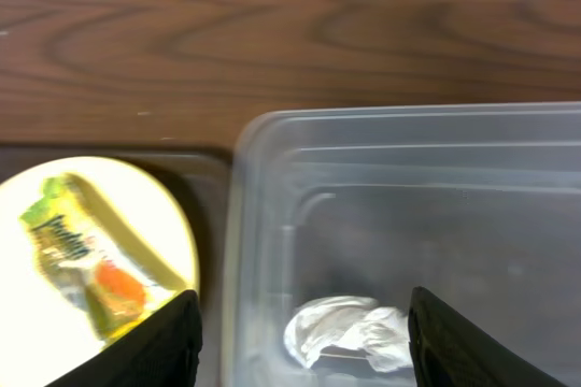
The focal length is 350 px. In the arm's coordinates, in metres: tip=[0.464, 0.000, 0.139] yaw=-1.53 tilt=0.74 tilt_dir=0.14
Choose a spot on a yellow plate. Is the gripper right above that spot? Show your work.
Yellow plate: pixel (27, 339)
Going straight down, the gripper lands at: (316, 311)
Error right in the picture ≈ -0.198 m
Error up in the picture ≈ -0.020 m
Picture right, in the arm's axes = (cos(yaw), sin(yaw)) = (cos(-1.53), sin(-1.53)) = (0.041, -0.999)
Picture up, in the arm's axes = (-sin(yaw), cos(yaw)) = (0.999, 0.041)
Move = error right × picture right + error up × picture up = -0.198 × (0.041, -0.999) + (-0.020) × (0.999, 0.041) = (-0.028, 0.197) m
New position = tip + move = (0.464, 0.000) + (-0.028, 0.197) = (0.436, 0.197) m
Length of the move = √((-0.028)² + 0.197²) = 0.199 m
Lined up (within 0.02 m)? 0.199 ≥ 0.02, so no
